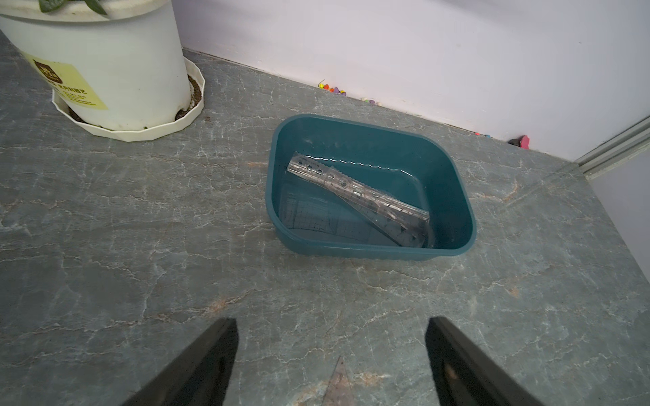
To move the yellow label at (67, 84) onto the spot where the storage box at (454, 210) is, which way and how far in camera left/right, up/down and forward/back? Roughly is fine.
0.42 meters right, 0.12 meters down, 0.08 meters forward
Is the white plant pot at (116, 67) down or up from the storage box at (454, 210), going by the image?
Up
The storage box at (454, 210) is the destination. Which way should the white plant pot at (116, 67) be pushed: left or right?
Right
